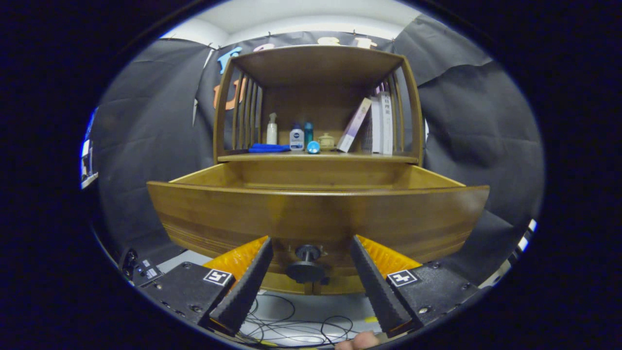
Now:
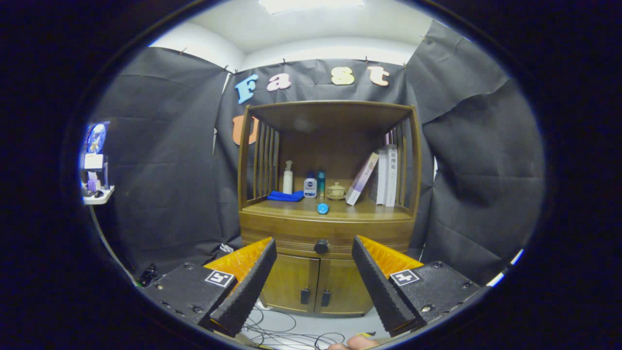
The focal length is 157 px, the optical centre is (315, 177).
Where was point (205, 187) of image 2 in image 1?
[185, 160]
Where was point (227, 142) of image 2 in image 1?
[208, 110]
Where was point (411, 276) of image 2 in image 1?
on the gripper
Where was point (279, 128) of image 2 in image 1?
[263, 82]
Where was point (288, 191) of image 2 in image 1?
[273, 142]
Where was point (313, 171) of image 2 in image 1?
[300, 123]
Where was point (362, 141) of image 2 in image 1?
[351, 95]
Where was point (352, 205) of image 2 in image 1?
[345, 151]
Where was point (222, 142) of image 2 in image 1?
[202, 111]
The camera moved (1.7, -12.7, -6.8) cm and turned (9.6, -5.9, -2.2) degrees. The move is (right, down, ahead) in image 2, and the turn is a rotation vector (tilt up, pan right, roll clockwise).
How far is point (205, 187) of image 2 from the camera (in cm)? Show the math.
Same point in image 1: (185, 160)
Lens distortion: too large to triangulate
Depth ≈ 106.4 cm
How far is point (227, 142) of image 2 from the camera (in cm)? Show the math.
Same point in image 1: (208, 110)
Lens distortion: too large to triangulate
Depth ≈ 113.3 cm
